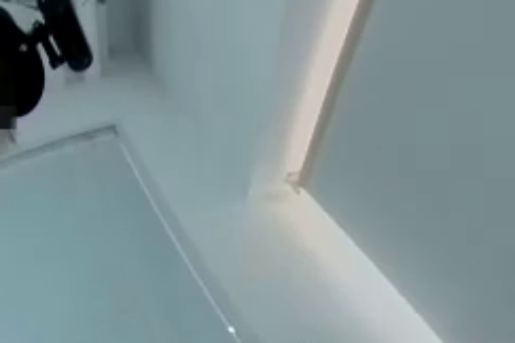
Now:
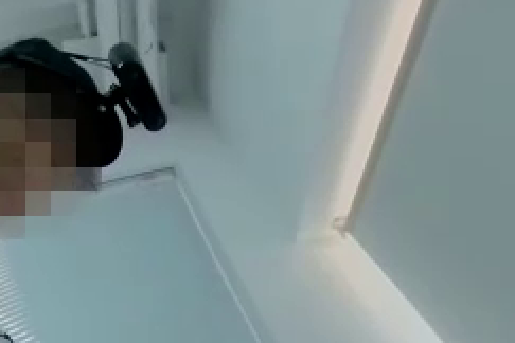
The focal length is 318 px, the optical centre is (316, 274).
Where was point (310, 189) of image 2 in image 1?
[261, 143]
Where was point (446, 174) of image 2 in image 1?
[402, 125]
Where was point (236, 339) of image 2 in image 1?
[190, 304]
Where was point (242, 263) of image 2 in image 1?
[192, 224]
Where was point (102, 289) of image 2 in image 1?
[45, 261]
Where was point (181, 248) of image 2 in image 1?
[126, 212]
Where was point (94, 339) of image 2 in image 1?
[40, 316]
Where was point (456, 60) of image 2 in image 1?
[415, 6]
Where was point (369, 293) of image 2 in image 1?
[326, 250]
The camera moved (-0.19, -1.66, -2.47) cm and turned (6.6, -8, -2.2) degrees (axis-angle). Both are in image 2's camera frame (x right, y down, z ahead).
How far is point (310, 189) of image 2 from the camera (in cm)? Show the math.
Match in image 1: (261, 143)
Lens distortion: too large to triangulate
Depth by eye ≈ 89.0 cm
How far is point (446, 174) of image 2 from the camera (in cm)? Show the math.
Match in image 1: (402, 125)
Lens distortion: too large to triangulate
Depth by eye ≈ 66.2 cm
